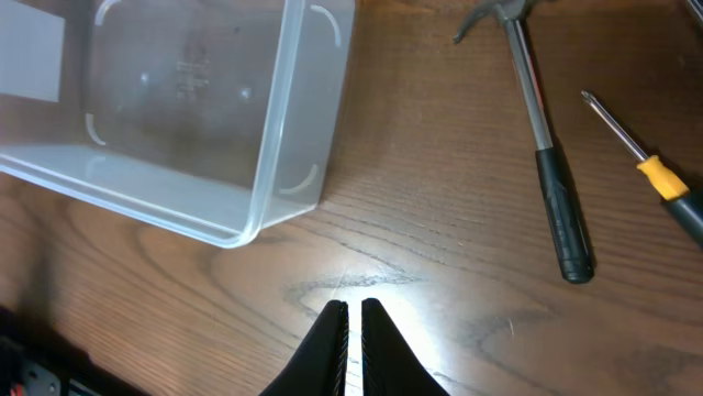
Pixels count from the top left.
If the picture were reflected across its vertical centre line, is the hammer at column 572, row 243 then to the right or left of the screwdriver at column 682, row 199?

right

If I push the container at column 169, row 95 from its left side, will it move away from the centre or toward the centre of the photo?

toward the centre

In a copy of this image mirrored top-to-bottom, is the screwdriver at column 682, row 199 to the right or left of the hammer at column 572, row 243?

right

